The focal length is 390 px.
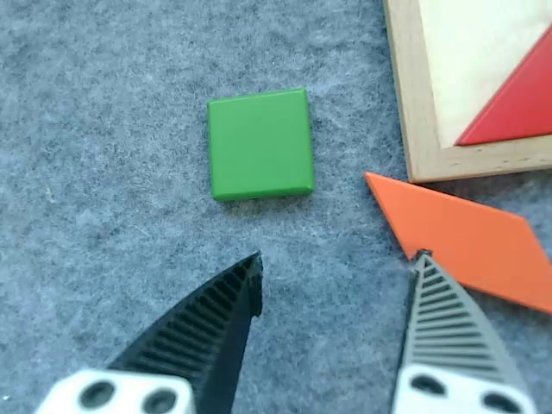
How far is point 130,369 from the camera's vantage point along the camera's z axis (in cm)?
8.3

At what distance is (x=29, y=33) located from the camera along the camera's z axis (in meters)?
0.156

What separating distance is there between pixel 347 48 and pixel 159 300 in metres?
0.111

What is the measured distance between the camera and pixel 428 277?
115 millimetres

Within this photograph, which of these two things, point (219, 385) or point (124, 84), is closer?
point (219, 385)

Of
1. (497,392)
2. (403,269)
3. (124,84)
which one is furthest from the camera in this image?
(124,84)

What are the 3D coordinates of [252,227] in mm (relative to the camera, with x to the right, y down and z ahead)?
(-9, 8, 136)

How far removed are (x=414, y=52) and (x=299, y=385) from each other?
115 millimetres

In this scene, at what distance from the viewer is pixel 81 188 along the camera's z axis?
14.6cm

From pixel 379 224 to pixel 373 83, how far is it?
0.160ft

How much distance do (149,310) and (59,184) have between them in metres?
0.059

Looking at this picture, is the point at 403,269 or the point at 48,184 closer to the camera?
the point at 403,269

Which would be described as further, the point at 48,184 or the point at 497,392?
the point at 48,184

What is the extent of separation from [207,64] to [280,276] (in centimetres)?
8.2

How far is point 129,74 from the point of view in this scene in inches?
5.82

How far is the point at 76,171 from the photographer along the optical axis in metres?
0.147

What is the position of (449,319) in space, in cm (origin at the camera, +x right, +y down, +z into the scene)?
(4.3, 2.8, 9.8)

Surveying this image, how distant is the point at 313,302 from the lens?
0.429 feet

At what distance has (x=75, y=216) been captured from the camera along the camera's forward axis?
0.146 m

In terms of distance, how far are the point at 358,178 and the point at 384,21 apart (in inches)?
2.20

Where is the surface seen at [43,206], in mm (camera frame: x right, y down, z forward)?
(-88, 0, 148)

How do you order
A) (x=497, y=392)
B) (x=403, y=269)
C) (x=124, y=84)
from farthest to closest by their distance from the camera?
(x=124, y=84)
(x=403, y=269)
(x=497, y=392)

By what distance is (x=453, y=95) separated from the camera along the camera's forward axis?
12.6 cm
